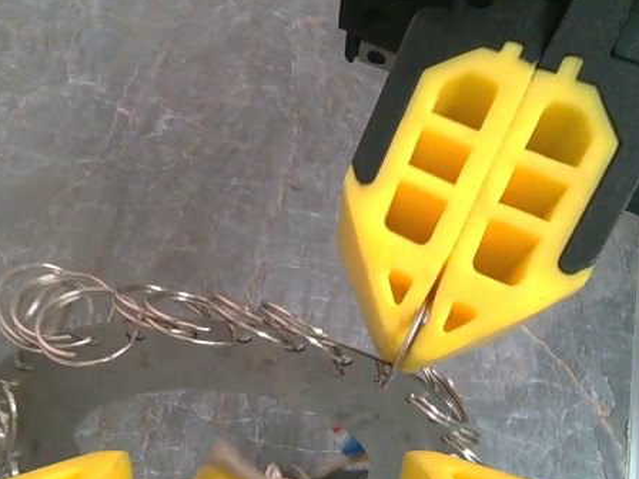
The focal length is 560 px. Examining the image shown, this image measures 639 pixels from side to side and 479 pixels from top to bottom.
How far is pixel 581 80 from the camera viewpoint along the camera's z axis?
112mm

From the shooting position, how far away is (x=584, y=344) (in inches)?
13.71

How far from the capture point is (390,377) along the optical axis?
120 millimetres

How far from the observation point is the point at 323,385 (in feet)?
0.43

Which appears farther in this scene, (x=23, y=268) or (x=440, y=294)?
(x=23, y=268)

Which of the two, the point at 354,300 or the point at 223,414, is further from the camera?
the point at 354,300

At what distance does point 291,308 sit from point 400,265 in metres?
0.20

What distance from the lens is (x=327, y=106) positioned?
0.43 meters

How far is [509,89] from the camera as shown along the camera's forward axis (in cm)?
11.3

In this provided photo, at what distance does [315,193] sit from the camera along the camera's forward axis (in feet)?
1.22

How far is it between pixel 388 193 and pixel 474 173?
0.02 meters

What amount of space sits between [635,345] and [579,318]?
0.04 meters

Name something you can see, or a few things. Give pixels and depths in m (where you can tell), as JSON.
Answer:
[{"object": "tabletop", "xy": [94, 96], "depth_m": 0.377}, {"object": "keyring", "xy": [166, 314]}]

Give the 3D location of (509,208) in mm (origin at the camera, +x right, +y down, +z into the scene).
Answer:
(36, -6, 112)

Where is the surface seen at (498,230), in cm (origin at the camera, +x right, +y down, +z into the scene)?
(3.5, -0.2, 11.4)

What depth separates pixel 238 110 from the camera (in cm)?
40.5

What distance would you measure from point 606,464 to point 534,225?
250mm

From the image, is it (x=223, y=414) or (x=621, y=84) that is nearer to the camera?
(x=621, y=84)
